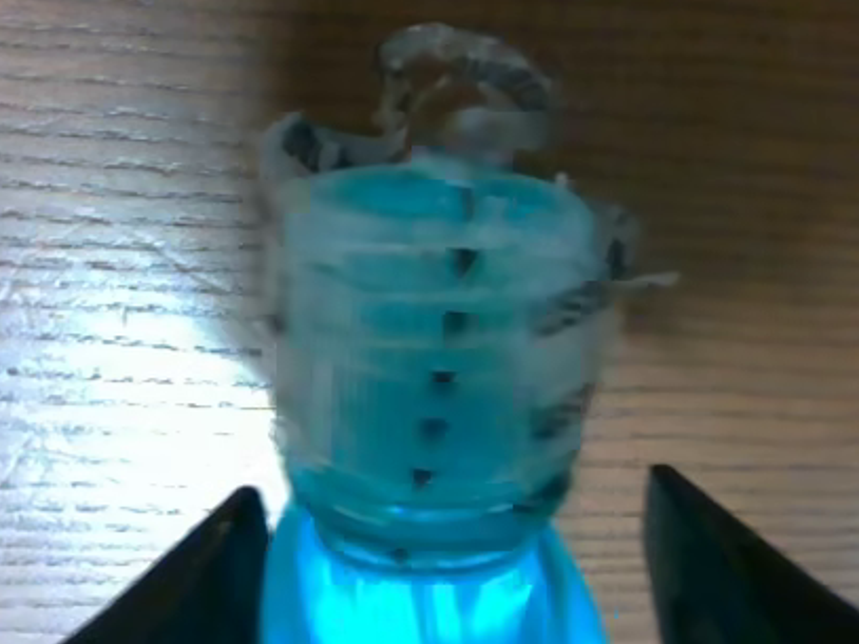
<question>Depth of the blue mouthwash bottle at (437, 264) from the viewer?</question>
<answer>about 3.0 inches</answer>
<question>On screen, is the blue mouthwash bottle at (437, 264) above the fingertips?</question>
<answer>yes</answer>
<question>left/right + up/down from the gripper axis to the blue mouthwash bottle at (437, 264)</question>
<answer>right by 0.0 inches, up by 1.6 inches</answer>
